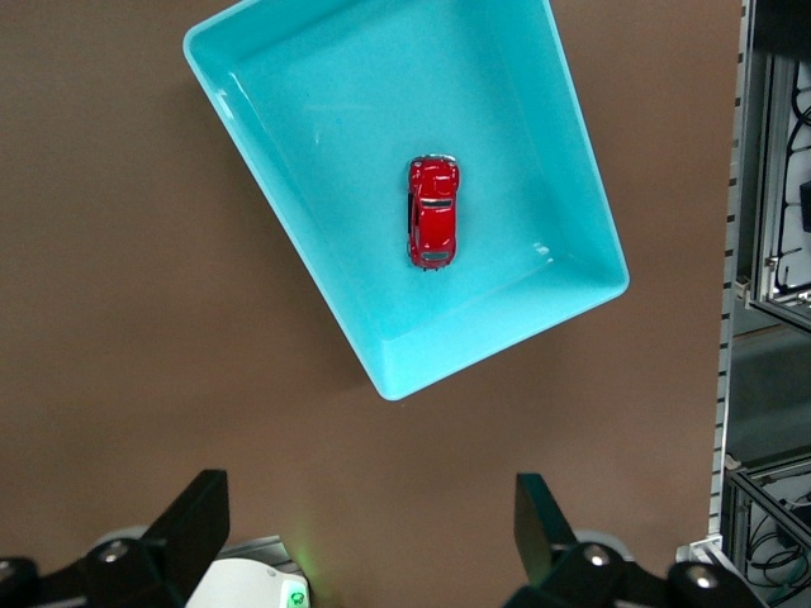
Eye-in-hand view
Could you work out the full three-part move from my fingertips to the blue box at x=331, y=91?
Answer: Left 2 in, up 8 in and forward 12 in
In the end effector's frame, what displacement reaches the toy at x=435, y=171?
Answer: Right 1 in, up 6 in and forward 11 in
